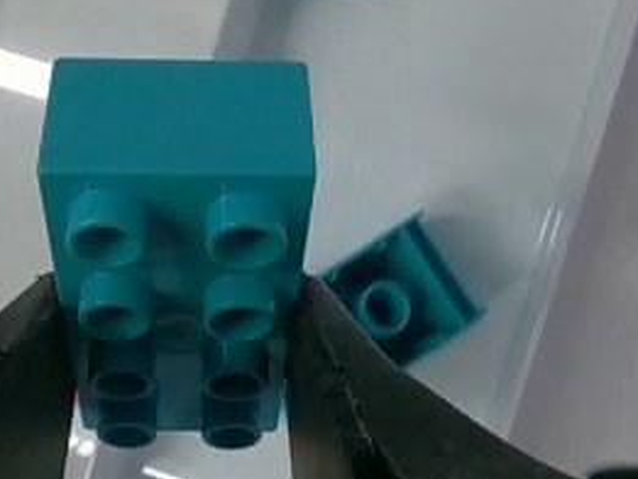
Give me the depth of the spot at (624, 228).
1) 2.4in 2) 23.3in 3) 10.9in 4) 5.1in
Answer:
3
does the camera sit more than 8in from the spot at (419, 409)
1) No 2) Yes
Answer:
1
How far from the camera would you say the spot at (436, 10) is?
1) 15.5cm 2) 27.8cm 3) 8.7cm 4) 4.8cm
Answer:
2
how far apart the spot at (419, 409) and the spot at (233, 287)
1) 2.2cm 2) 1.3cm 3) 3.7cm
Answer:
3
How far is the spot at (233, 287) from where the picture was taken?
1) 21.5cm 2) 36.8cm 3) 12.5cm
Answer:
3
